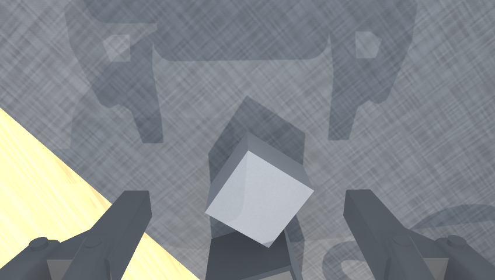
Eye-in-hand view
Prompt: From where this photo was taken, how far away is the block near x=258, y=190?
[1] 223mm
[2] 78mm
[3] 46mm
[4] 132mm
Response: [4] 132mm

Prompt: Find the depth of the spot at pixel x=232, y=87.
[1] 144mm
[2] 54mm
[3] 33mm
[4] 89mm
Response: [1] 144mm

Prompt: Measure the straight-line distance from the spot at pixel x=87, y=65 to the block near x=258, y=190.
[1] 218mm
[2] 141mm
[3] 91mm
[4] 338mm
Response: [3] 91mm

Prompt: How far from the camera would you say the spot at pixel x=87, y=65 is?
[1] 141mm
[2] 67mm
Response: [1] 141mm

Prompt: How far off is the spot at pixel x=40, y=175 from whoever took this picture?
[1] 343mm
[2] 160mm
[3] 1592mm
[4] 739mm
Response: [2] 160mm

